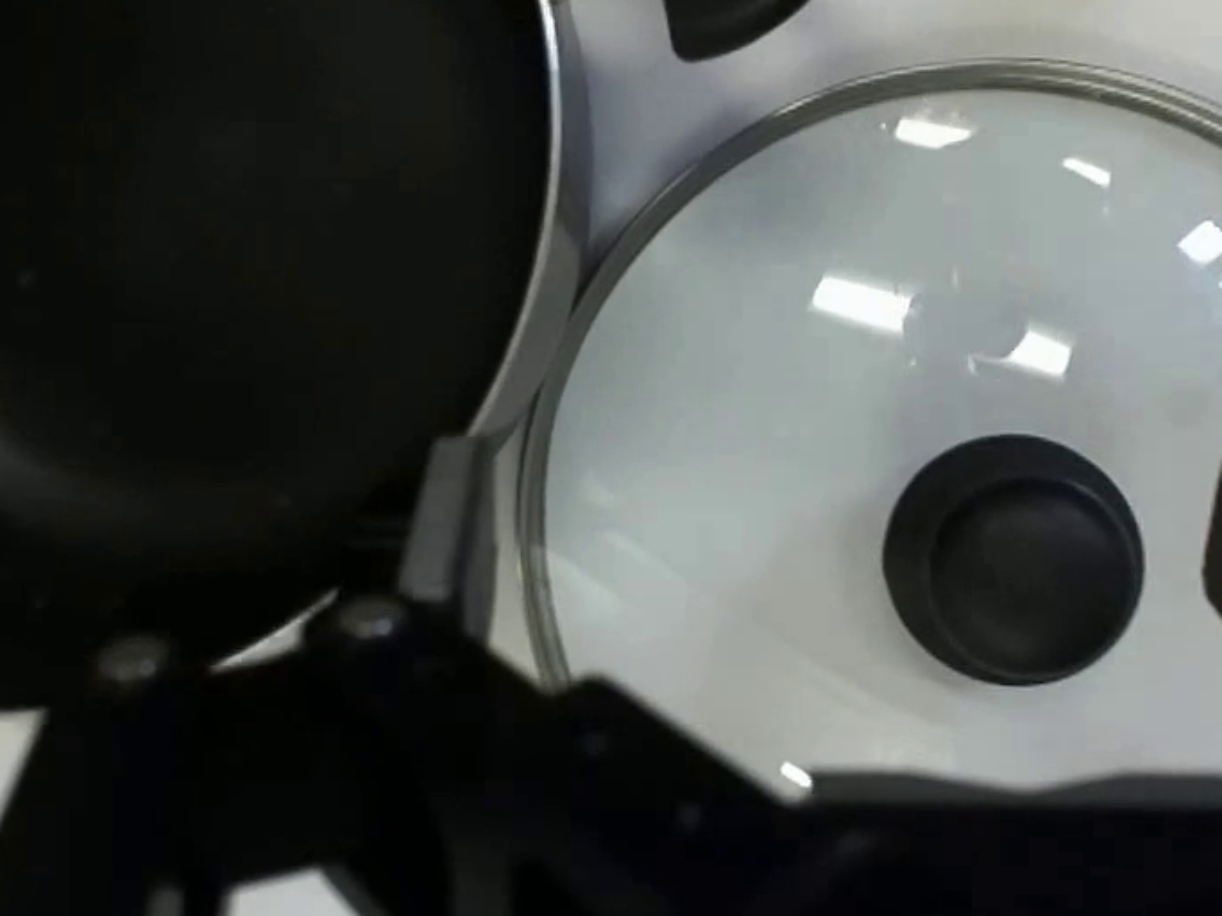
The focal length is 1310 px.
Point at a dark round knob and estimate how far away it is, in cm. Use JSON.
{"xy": [1008, 530], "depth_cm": 30.6}
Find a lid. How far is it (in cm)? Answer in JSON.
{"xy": [1001, 288], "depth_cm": 35.5}
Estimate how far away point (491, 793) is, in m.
0.092
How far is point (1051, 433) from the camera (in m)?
0.354
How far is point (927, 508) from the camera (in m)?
0.314
